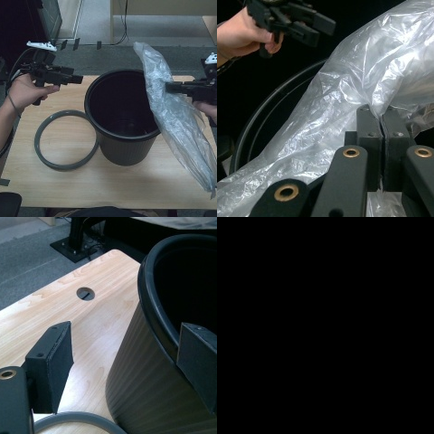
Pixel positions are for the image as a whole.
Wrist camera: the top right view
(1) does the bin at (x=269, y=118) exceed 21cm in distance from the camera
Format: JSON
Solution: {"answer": true}
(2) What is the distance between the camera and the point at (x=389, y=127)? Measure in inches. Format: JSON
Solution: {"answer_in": 3.2}
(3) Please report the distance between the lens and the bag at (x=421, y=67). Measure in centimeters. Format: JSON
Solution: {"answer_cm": 9.9}
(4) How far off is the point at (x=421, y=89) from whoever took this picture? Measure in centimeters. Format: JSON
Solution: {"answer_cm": 10.6}
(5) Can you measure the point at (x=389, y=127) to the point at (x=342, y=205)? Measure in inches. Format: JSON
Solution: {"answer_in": 1.7}
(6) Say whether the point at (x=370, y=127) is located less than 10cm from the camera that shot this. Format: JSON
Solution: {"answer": true}
